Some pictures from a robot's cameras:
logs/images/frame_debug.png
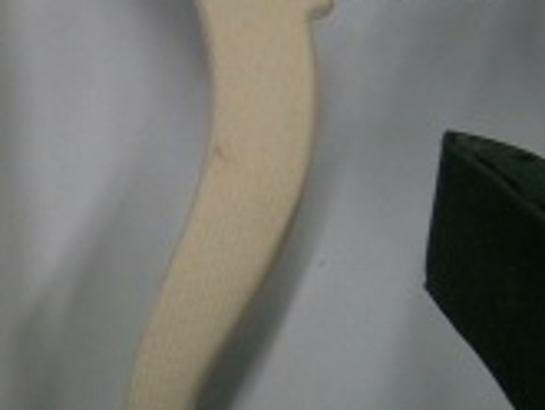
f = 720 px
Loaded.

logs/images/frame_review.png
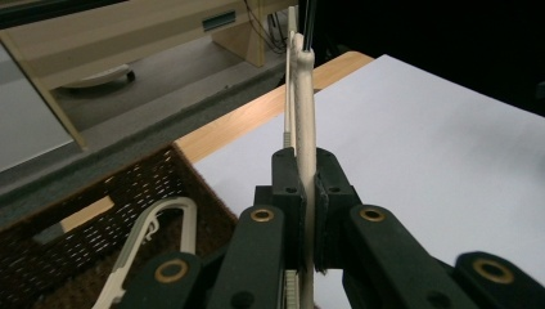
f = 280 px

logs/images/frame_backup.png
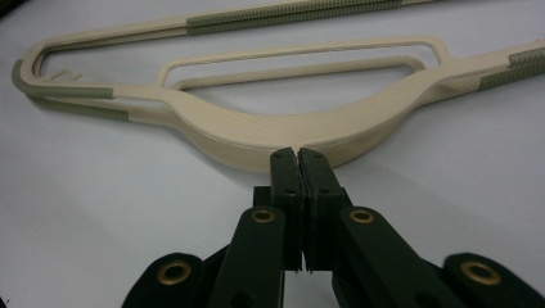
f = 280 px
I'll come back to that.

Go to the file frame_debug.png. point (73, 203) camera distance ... 144 millimeters
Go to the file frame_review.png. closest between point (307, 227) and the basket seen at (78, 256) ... Point (307, 227)
